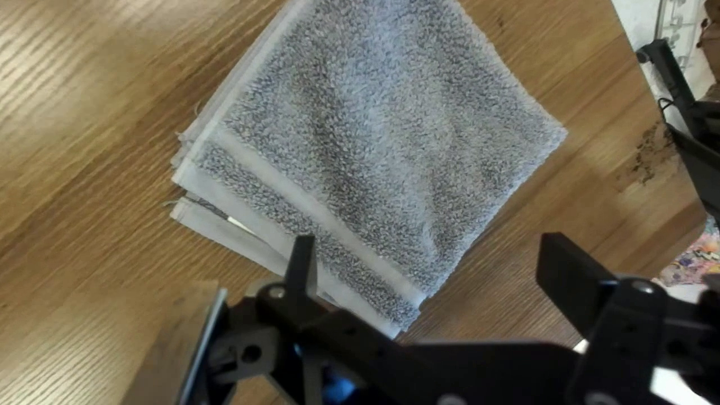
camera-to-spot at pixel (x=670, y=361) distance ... 5 inches.
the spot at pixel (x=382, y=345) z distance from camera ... 3 inches.
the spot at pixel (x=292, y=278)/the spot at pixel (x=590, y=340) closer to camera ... The spot at pixel (x=590, y=340).
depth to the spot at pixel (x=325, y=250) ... 10 inches.
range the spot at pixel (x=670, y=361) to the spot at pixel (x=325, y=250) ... 7 inches.
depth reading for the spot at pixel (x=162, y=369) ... 3 inches.
